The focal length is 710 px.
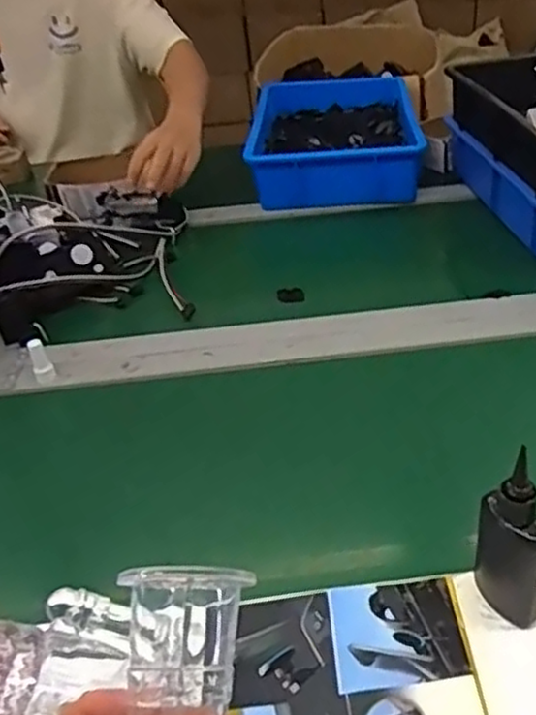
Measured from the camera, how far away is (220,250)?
1.164m

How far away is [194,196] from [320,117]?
369 mm

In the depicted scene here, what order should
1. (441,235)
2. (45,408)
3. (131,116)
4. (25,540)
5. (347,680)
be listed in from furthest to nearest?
(131,116), (441,235), (25,540), (45,408), (347,680)

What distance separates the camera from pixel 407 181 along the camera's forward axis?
106.3 centimetres

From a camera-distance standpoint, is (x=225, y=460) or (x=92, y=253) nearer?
(x=225, y=460)

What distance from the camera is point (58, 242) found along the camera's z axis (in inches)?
37.66

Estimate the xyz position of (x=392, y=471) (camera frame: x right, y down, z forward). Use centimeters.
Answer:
(15.5, 14.0, 87.0)

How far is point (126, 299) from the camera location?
961mm

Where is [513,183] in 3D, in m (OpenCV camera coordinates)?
(0.336, -0.239, 0.934)

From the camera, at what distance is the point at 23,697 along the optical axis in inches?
15.43

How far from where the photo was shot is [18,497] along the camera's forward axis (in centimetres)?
88.9

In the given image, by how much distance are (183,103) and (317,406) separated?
58.0 cm

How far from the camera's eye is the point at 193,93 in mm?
1124

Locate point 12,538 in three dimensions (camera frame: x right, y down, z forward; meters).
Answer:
(-0.307, 0.219, 0.917)

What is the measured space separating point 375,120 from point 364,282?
32.8cm

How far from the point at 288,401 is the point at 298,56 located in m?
1.211

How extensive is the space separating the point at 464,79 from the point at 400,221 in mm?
231

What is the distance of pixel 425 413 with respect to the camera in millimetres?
835

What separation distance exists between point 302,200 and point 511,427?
19.06 inches

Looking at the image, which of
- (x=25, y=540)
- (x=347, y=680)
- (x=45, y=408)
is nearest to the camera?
(x=347, y=680)

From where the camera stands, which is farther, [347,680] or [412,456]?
[412,456]

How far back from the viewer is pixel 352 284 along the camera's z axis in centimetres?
118.9

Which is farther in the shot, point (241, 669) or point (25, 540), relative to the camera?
point (25, 540)
